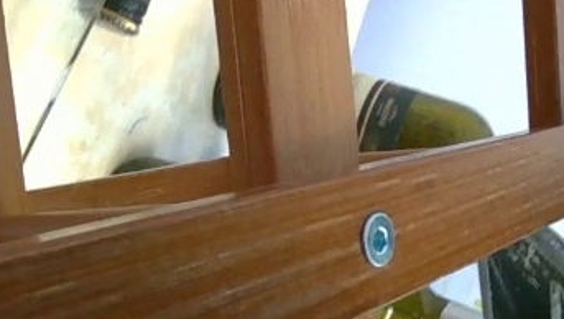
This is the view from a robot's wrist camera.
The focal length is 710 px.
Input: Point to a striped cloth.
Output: I don't see any striped cloth in this image.
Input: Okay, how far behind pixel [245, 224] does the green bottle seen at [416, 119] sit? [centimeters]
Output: 42.3 centimeters
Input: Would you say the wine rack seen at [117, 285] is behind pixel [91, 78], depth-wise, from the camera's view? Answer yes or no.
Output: No
